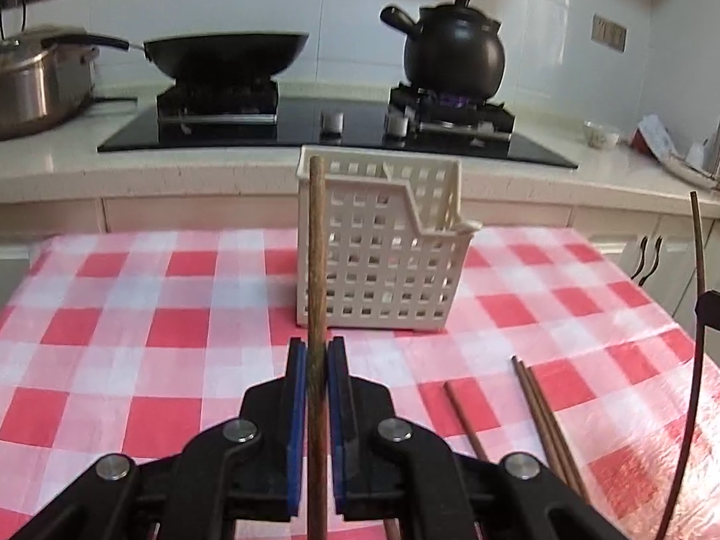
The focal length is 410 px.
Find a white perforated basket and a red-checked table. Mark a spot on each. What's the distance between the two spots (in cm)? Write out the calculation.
White perforated basket: pixel (385, 272), depth ≈ 34.1 cm
Red-checked table: pixel (118, 345), depth ≈ 33.1 cm
Offset in the image plane ≈ 24.4 cm
Depth offset = 34.1 - 33.1 = 1.0 cm
Total distance = √(offset in the image plane² + depth offset²) = √(24.4² + 1.0²) = 24.4 cm
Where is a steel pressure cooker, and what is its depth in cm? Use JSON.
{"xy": [25, 89], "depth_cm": 58.3}
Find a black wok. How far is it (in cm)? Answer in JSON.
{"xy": [225, 56], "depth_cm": 60.1}
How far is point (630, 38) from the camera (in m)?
0.99
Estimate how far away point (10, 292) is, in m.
0.55
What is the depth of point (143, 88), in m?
0.95
